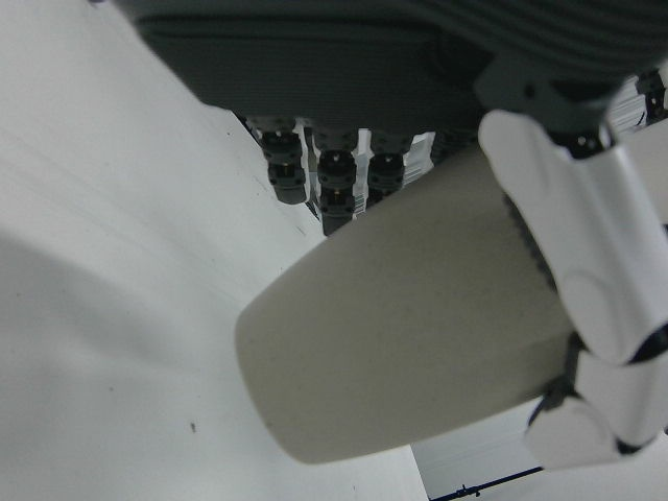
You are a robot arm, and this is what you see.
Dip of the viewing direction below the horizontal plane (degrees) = 10
